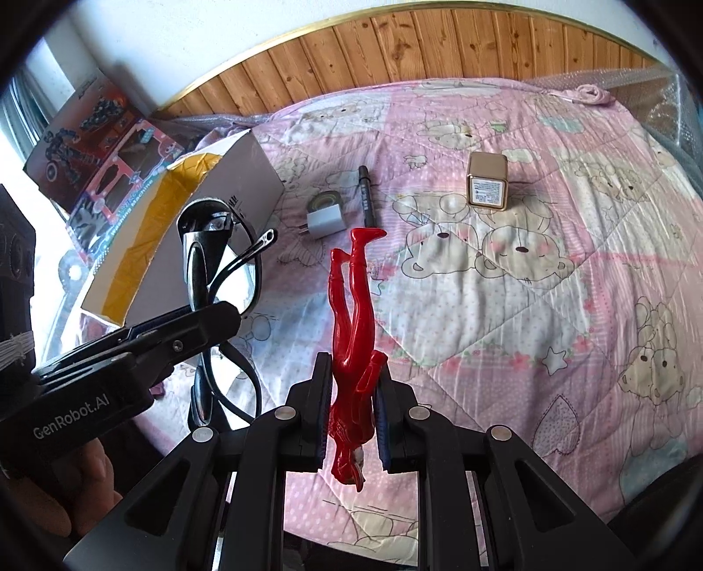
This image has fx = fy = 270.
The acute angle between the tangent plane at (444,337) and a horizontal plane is 0 degrees.
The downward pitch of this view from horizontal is 54 degrees.
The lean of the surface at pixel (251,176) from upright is 1 degree.
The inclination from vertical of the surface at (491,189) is 0 degrees.
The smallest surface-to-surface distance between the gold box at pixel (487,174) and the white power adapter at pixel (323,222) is 14.4 cm.
